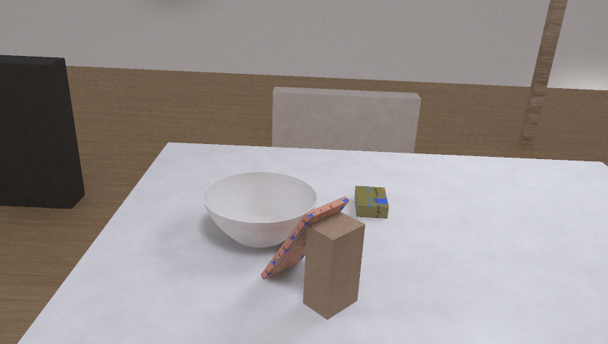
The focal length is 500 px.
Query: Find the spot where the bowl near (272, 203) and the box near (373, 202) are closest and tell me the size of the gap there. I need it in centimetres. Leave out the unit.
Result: 9.6
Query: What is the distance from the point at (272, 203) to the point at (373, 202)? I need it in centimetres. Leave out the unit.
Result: 18.0
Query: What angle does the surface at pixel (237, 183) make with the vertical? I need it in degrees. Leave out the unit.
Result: 23
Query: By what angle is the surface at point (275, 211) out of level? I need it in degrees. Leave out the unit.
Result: 48
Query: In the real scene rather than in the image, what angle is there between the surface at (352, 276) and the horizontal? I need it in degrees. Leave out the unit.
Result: 90
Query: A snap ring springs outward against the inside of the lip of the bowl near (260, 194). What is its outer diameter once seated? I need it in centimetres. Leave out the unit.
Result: 17.9
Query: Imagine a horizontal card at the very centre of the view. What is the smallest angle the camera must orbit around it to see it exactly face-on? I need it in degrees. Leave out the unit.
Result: 66
